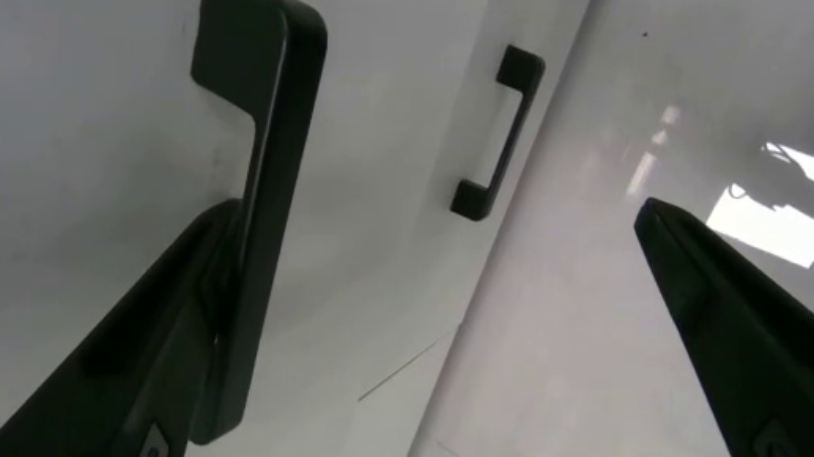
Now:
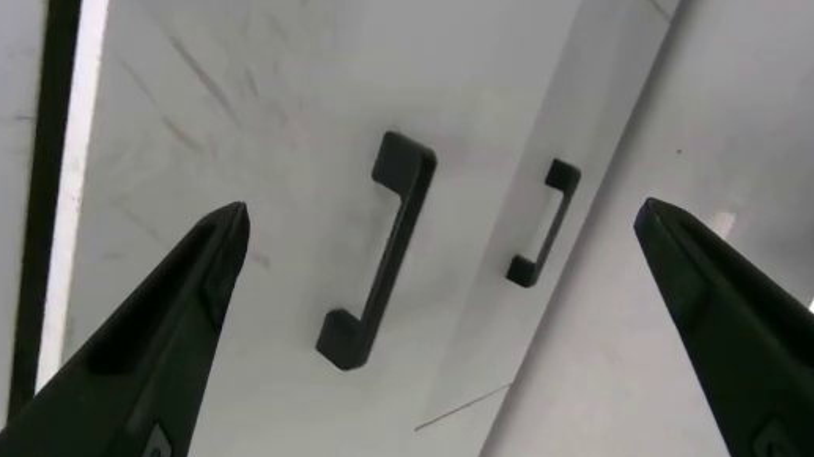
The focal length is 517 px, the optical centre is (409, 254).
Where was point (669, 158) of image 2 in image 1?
[636, 40]
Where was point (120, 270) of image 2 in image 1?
out of view
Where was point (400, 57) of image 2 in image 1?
out of view
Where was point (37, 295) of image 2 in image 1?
out of view
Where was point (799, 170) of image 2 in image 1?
[792, 48]
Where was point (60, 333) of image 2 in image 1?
out of view
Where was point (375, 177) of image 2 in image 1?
[199, 79]
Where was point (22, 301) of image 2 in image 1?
out of view
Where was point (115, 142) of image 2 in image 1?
out of view
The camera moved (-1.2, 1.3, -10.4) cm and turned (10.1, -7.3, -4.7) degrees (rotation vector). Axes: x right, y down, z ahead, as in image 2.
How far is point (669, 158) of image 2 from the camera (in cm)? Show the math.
In image 1: (636, 40)
Lens distortion: small
Without the rotation = (636, 40) rotated by (-10.1, 7.3, 4.7) degrees = (718, 152)
Parallax in x = 718 − 669 = 49 px
Pixels from centre = 718 − 409 = 309 px
Depth = (focal length × move right − pixels from centre × move ahead) ÷ parallax = (517 × (-1.2) − 309 × (-10.4)) ÷ 49 = (-620.4 − (-3213.6)) ÷ 49 = 2593.2 ÷ 49 = 52.9 cm
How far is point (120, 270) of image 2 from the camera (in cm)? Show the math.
In image 1: out of view, so can't triangulate
Depth ≈ 16.9 cm
